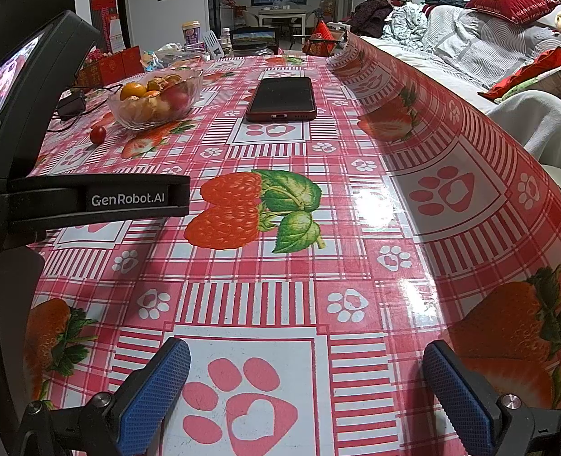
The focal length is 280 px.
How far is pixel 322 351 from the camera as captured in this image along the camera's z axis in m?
0.107

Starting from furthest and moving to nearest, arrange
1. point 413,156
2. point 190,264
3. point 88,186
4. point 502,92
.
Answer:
point 502,92
point 413,156
point 190,264
point 88,186

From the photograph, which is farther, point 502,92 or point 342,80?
point 502,92

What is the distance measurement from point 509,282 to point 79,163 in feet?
1.285

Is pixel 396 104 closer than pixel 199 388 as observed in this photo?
No

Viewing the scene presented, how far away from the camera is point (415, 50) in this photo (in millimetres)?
1487

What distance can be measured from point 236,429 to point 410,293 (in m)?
0.100

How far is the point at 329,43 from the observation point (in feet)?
6.390

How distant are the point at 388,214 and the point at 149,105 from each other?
269 millimetres

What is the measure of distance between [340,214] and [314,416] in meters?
0.115

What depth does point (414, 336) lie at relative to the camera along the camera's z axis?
4.21 inches

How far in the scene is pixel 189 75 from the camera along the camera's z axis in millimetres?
324

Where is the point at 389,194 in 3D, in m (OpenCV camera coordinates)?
(0.073, -0.024, 0.178)

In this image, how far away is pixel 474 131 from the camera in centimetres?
14.2

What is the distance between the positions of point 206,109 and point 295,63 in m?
0.292

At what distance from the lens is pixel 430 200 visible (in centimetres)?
16.3

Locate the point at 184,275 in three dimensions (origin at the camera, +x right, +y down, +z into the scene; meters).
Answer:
(-0.051, 0.024, 0.140)

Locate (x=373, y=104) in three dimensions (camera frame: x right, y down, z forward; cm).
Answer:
(10.3, -14.7, 29.0)

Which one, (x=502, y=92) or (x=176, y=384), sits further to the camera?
(x=502, y=92)

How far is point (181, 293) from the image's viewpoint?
0.434 ft

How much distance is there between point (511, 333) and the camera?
0.082 meters

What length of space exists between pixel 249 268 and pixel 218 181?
0.085 m

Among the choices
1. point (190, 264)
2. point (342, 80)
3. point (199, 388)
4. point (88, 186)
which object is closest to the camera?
point (88, 186)
